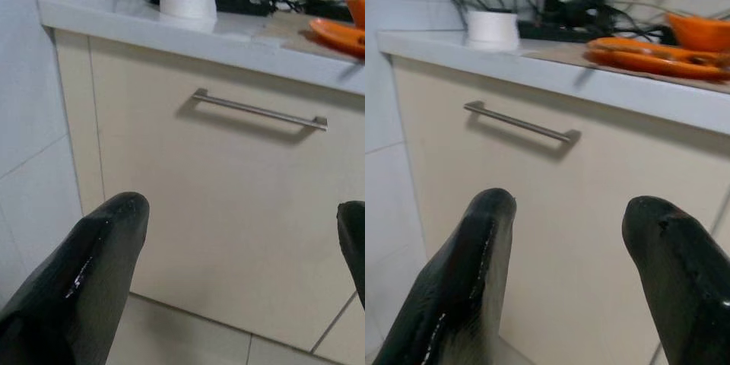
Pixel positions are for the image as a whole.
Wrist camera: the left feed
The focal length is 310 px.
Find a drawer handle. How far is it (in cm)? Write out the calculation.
Location: (260, 110)
Edge pixels: (193, 92), (326, 125)
Apparent size = sqrt((326 - 193)^2 + (125 - 92)^2) = 137 px
Real size: about 19.5 cm
Depth = focal length * real size / apparent size = 310 * 19.5 / 137 = 44.1 cm
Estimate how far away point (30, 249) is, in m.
0.557
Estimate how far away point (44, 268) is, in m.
0.063
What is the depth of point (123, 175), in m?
0.589
